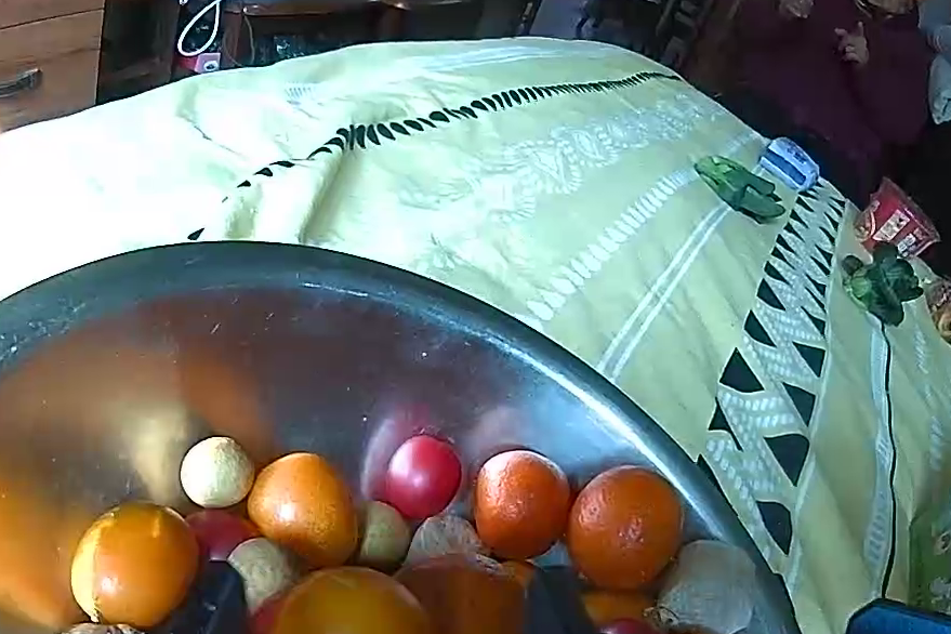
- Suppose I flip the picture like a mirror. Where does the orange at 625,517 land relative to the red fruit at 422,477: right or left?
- Left
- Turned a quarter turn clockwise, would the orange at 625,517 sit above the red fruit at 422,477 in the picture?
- No
